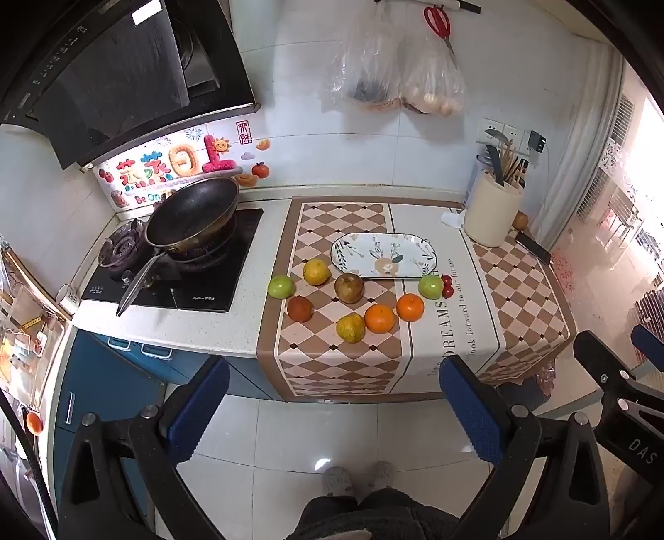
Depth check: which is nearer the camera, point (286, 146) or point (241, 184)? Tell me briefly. Going with point (286, 146).
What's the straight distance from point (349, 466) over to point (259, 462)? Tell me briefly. Around 43.1cm.
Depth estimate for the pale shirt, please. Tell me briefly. I can't tell, because I don't see any pale shirt.
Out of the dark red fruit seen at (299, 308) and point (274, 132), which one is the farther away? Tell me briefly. That's point (274, 132).
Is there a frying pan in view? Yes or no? yes
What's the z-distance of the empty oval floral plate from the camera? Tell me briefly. Roughly 66.1cm.
